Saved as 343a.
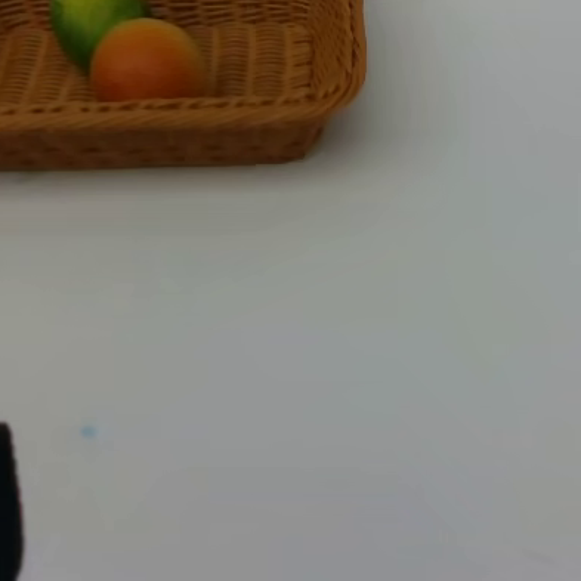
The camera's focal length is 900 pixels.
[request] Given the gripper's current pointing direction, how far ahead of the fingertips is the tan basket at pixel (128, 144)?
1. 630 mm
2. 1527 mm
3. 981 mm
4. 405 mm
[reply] 4
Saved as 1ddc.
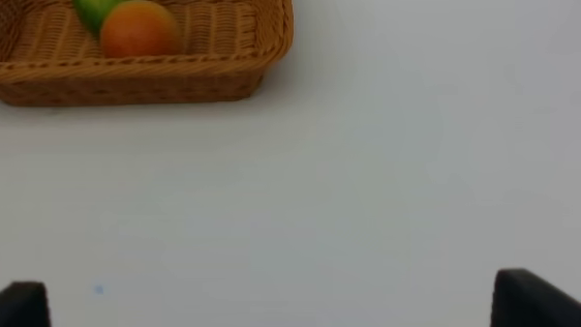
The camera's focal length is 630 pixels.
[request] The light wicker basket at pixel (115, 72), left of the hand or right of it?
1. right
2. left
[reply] 2
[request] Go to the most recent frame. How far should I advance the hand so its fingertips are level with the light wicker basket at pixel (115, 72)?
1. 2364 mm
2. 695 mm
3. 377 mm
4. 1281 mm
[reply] 3
